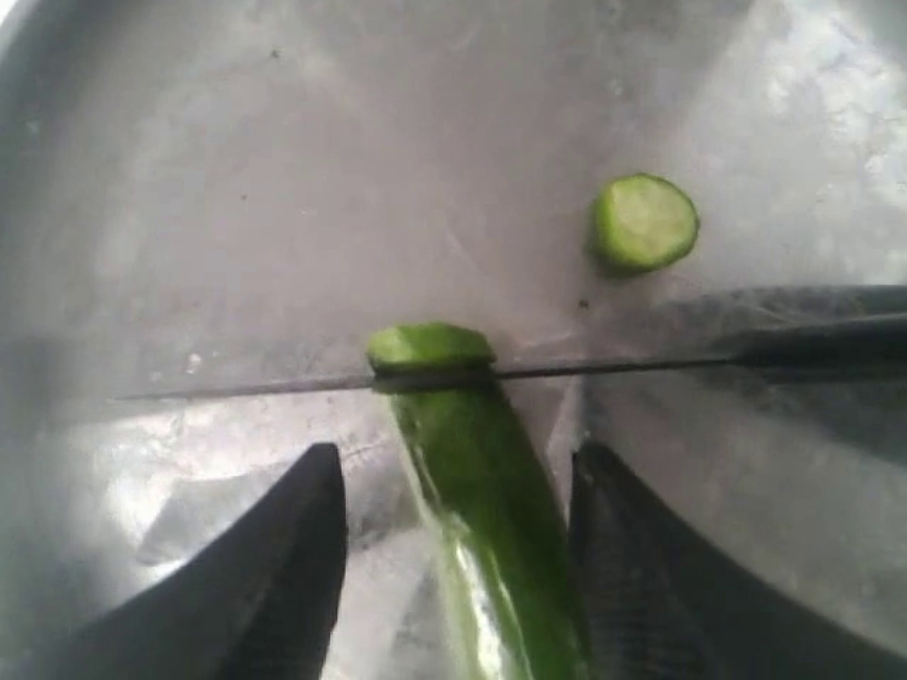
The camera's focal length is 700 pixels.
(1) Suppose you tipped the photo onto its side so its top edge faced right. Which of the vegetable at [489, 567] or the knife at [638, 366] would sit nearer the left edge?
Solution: The vegetable.
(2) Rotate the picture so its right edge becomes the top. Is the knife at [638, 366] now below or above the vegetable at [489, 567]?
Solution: Above.
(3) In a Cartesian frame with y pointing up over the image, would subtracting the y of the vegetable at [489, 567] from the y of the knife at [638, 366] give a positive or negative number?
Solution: Positive.
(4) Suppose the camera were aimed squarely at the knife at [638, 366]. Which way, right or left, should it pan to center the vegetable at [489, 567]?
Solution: Left.
